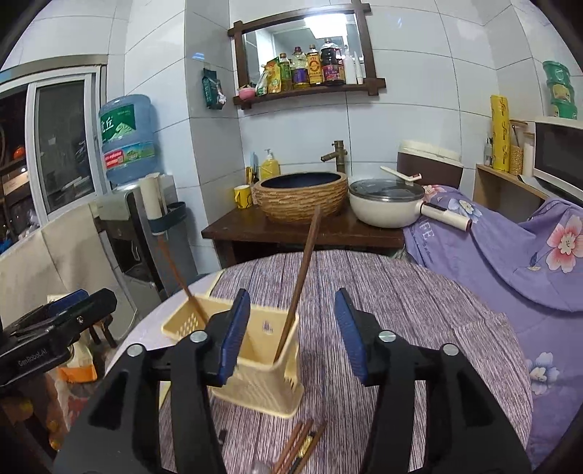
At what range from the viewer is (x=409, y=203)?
632mm

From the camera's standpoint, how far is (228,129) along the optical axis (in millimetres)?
1043

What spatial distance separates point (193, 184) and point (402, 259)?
88.2 cm

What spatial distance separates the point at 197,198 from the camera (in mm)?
925

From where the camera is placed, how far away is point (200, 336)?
0.076 metres

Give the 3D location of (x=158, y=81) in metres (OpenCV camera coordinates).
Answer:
(-0.620, -0.713, 0.722)

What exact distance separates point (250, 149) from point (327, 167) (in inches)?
17.31

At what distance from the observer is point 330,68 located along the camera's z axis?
77.3 centimetres

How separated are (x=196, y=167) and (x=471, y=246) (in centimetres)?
105.2

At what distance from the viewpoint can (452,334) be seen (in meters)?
0.292

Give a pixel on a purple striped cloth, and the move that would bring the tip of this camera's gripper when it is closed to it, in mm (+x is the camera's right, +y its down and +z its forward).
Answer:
[401, 292], offset (235, 86, 302)

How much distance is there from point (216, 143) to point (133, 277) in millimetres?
772

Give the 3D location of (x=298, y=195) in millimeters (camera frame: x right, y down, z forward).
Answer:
(23, -134, 754)

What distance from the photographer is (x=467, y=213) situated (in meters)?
0.535

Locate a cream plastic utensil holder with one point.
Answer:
(255,361)

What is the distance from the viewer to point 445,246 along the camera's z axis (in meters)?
0.581

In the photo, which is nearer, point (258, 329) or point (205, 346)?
point (205, 346)

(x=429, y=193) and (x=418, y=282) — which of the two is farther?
(x=429, y=193)
